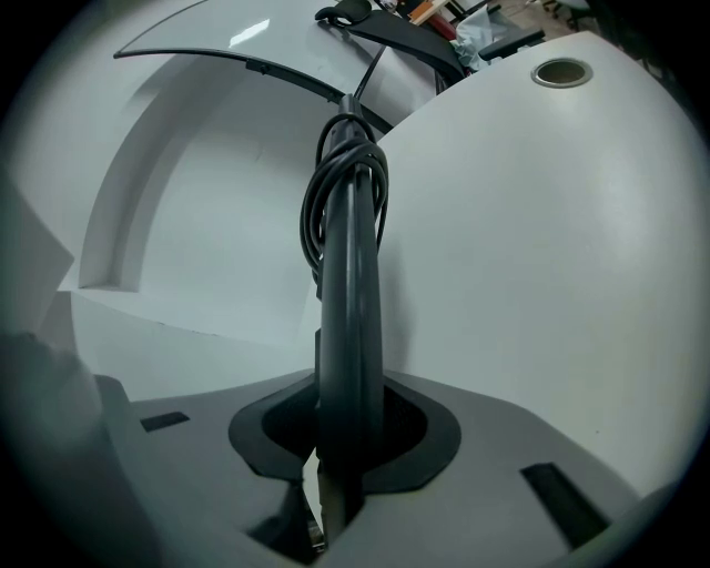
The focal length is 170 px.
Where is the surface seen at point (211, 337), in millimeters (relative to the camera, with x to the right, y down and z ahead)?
(-354, 132, 336)

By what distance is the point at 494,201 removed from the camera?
0.354 feet

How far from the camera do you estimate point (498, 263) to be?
0.102m

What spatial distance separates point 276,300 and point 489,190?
0.507 meters

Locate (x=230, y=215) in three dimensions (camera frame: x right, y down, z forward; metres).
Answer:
(-0.425, -0.240, 0.481)

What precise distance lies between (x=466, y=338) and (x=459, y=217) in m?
0.109

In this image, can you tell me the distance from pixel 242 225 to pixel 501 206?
0.663m

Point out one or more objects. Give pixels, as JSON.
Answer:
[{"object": "coiled dark cable", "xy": [345, 189]}]

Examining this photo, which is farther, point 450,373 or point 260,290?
point 260,290

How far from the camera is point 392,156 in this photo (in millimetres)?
253

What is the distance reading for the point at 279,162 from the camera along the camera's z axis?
1.757 feet

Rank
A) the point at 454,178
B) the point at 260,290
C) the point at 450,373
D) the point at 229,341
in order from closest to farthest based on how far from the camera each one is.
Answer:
1. the point at 450,373
2. the point at 454,178
3. the point at 229,341
4. the point at 260,290

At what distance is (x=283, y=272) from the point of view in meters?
0.570

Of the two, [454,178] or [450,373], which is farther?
[454,178]

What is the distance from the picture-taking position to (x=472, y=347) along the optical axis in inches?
4.18

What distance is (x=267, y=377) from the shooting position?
410 millimetres

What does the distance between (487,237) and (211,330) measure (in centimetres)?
54.3

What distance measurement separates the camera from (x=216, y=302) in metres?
0.379
